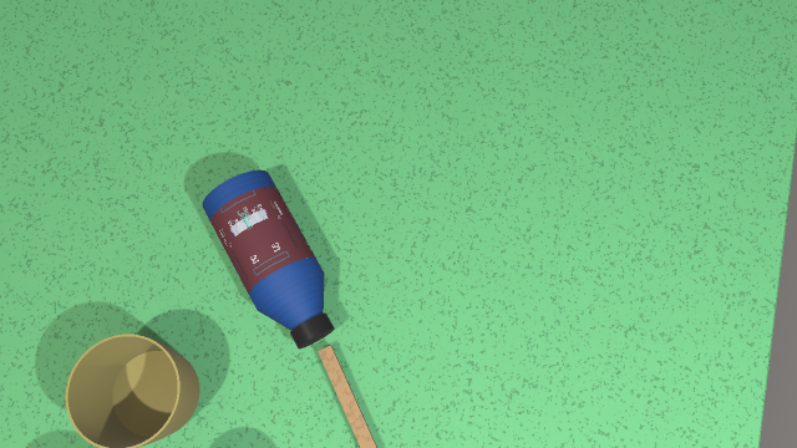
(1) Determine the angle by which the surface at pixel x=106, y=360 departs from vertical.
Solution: Approx. 4°.
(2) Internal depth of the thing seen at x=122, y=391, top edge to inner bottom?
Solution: Approx. 6.5 centimetres.
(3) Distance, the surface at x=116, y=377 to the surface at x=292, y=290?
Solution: Approx. 15.6 centimetres.
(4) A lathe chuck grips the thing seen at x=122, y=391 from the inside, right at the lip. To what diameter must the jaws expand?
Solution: Approx. 7.2 centimetres.
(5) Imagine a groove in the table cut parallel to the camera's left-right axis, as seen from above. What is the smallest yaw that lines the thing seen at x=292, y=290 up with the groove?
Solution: Approx. 60°.
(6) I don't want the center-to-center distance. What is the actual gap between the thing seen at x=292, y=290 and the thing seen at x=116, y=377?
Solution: Approx. 6.2 centimetres.
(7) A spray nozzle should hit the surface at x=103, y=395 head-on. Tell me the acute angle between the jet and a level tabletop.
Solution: Approx. 6°.
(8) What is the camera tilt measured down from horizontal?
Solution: Approx. 76°.
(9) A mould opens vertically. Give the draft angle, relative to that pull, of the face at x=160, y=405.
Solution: Approx. 90°.
